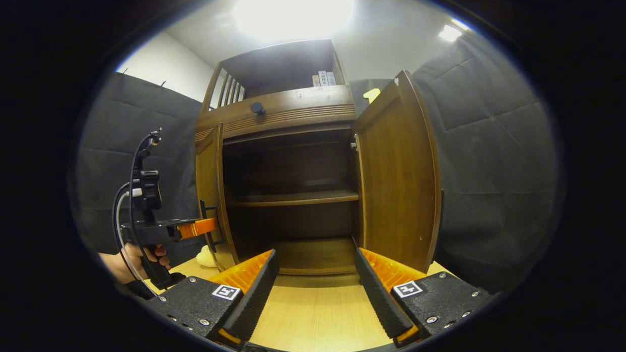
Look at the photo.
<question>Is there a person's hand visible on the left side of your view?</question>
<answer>Yes, a hand is holding a black device on the left.</answer>
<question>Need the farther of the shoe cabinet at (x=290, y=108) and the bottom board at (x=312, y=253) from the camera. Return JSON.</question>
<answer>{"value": "bottom board"}</answer>
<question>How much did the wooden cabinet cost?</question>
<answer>I can't tell what the cabinet cost from this photo.</answer>
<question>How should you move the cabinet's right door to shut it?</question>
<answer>I should push its free edge gently around on its hinges, keeping my gripper fingers clear of the gap as it shuts.</answer>
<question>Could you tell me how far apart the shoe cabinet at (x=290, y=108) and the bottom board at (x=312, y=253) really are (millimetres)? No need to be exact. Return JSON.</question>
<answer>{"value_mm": 627}</answer>
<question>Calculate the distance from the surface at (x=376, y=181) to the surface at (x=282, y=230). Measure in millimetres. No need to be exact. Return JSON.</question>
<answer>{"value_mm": 702}</answer>
